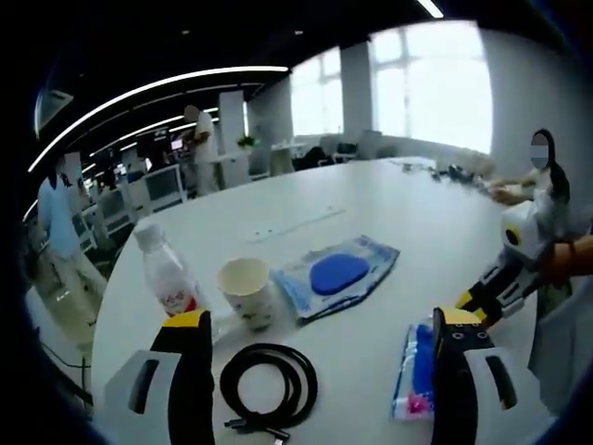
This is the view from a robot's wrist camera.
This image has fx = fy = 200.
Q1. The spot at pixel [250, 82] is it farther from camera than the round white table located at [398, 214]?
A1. Yes.

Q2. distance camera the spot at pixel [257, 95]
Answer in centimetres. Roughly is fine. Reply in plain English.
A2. Looking through the camera, the spot at pixel [257, 95] is about 503 cm away.

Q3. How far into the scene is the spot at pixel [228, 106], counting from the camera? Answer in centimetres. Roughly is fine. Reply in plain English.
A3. The spot at pixel [228, 106] lies at roughly 422 cm from the camera.

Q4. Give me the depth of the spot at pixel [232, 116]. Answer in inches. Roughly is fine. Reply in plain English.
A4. From the viewpoint of this photo, the spot at pixel [232, 116] is 173 in away.

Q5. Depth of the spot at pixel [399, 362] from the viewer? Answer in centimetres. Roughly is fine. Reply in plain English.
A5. The distance between the lens and the spot at pixel [399, 362] is 18 cm.

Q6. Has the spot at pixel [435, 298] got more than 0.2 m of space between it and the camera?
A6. Yes.

